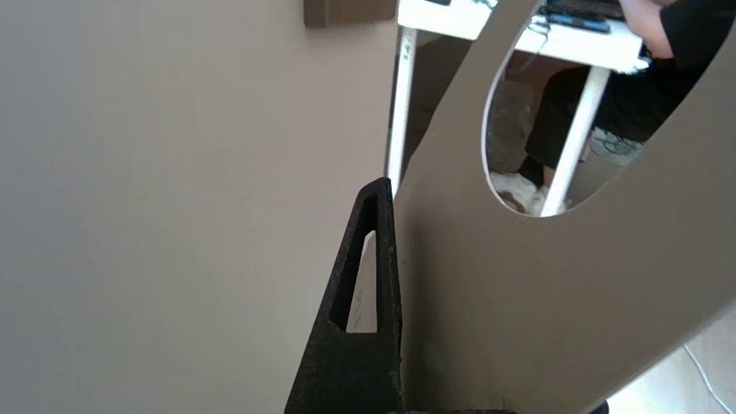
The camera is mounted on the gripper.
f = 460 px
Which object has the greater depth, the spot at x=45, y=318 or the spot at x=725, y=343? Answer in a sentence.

That would be the spot at x=725, y=343.

